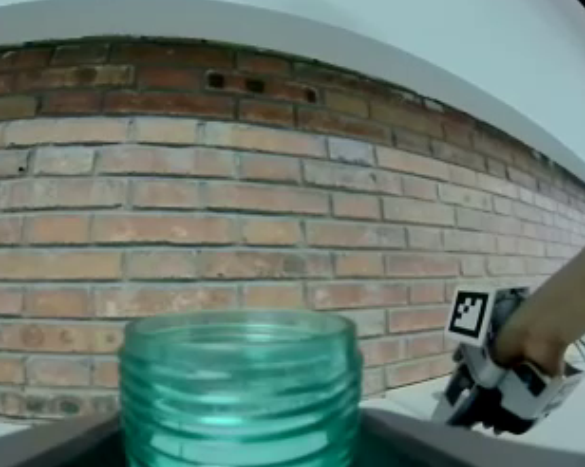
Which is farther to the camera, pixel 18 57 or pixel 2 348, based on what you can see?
pixel 18 57

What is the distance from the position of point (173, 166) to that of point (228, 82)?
0.205 m

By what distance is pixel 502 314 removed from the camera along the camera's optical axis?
27.7 cm

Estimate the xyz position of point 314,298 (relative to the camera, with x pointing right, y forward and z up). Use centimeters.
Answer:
(4.1, 51.5, -11.9)

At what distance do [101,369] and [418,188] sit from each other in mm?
738

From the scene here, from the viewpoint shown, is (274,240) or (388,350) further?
(388,350)

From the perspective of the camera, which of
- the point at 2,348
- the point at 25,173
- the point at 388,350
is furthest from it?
the point at 388,350

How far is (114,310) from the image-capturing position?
383mm

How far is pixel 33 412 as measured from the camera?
294mm

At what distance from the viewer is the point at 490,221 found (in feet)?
2.499

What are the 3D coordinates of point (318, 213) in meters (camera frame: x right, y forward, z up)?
(0.048, 0.546, 0.038)

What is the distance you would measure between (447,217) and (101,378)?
2.640 feet

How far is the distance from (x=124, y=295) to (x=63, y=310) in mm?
105

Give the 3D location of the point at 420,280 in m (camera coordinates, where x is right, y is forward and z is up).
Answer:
(0.288, 0.622, -0.098)

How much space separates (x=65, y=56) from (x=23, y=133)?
178 mm

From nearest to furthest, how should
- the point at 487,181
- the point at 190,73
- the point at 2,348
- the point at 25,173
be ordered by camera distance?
the point at 2,348 < the point at 25,173 < the point at 190,73 < the point at 487,181

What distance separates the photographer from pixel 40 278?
344 mm

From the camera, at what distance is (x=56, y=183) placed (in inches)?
14.84

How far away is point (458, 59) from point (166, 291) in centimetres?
78.8

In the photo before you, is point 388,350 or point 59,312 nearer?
point 59,312

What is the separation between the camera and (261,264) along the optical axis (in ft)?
1.598

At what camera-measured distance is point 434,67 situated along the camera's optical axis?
1.826 ft

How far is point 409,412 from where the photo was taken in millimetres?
448
